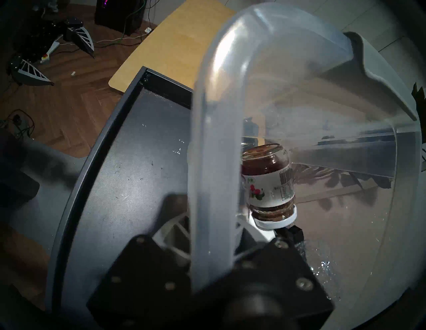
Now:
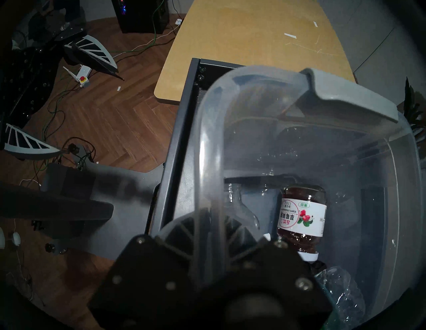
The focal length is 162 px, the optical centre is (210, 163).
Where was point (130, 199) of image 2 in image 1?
[55, 181]
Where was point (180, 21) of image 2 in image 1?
[149, 30]
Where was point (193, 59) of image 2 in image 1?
[142, 67]
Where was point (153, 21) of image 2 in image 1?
[125, 22]
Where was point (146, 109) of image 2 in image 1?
[93, 99]
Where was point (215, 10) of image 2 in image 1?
[176, 34]
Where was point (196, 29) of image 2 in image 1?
[155, 45]
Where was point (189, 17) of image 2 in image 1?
[154, 34]
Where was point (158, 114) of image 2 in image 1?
[103, 106]
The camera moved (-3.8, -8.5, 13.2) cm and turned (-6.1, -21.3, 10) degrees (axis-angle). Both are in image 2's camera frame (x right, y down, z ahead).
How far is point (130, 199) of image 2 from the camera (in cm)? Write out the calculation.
Match in image 1: (55, 181)
Lens distortion: too large to triangulate
Depth by eye ≈ 91.9 cm
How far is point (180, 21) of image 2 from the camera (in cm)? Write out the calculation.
Match in image 1: (149, 30)
Lens distortion: too large to triangulate
Depth by eye ≈ 145.2 cm
